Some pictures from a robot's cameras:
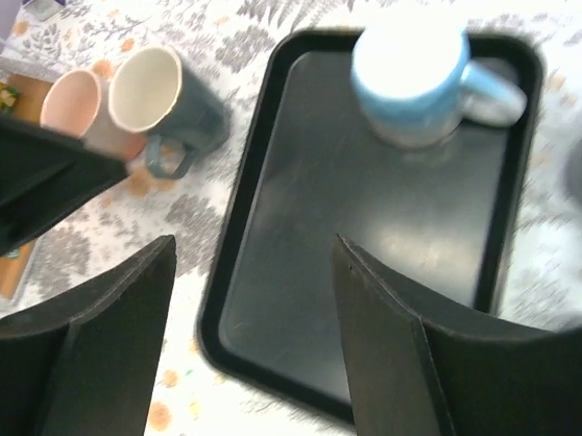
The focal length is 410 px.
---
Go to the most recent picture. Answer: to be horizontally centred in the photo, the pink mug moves right.
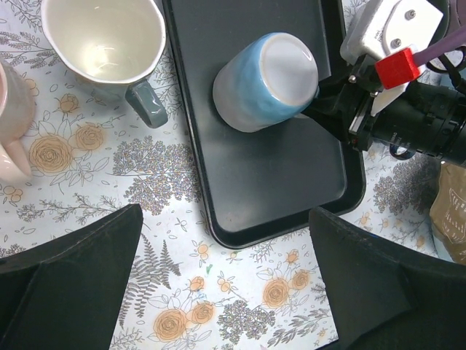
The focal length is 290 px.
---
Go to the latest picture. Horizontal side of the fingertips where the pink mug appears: left
